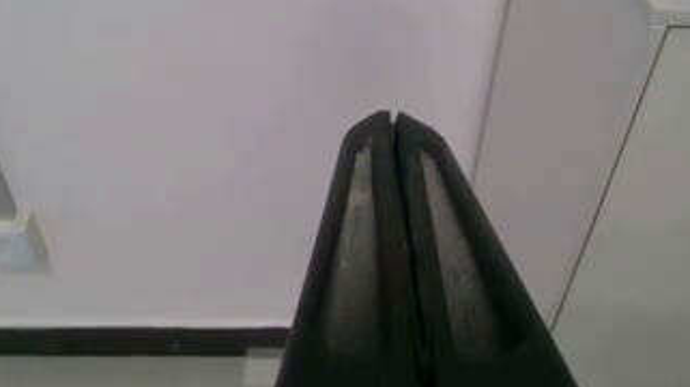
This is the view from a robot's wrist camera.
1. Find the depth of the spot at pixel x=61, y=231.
31.4 in.
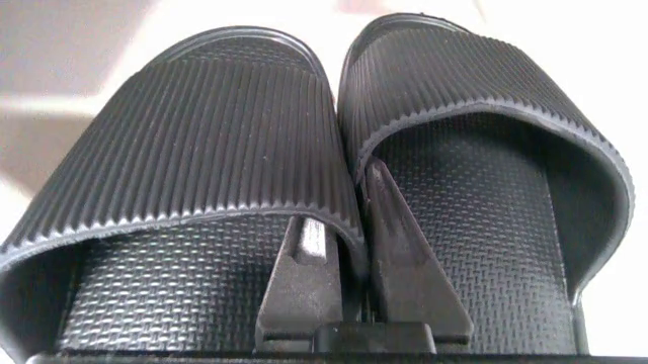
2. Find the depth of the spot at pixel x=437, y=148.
8.4 in.
